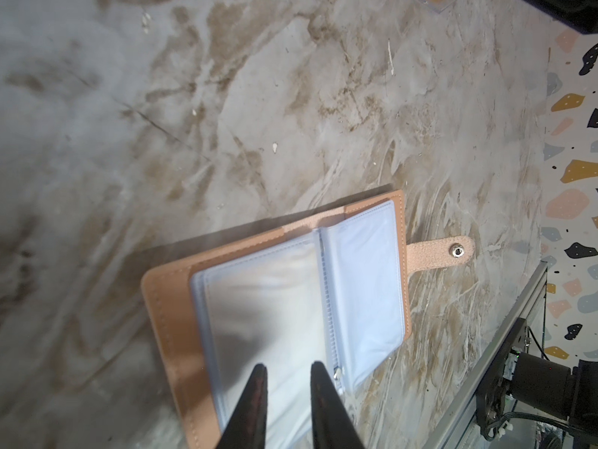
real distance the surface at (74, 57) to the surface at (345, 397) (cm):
19.5
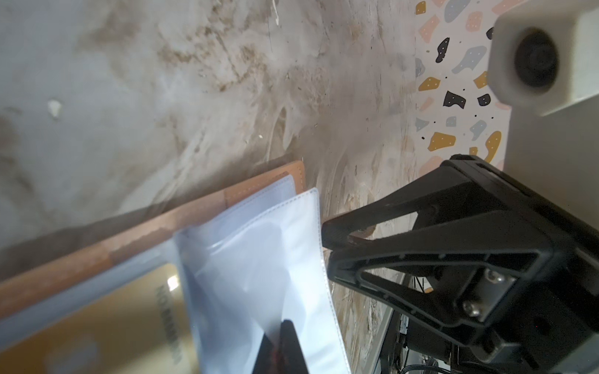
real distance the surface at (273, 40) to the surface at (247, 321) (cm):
12.4
